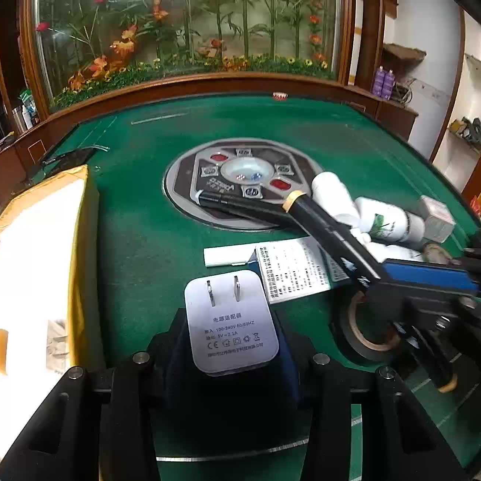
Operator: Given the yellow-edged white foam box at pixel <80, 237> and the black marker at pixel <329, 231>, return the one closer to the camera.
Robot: the black marker
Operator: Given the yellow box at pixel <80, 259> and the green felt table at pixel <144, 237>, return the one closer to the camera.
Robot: the yellow box
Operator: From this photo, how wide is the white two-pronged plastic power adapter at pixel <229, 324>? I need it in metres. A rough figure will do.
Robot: 0.04 m
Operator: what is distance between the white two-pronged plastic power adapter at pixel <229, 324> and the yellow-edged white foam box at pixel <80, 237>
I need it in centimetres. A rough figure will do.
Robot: 12 cm
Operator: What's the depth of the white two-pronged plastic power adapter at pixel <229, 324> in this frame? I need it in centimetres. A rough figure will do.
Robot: 10 cm
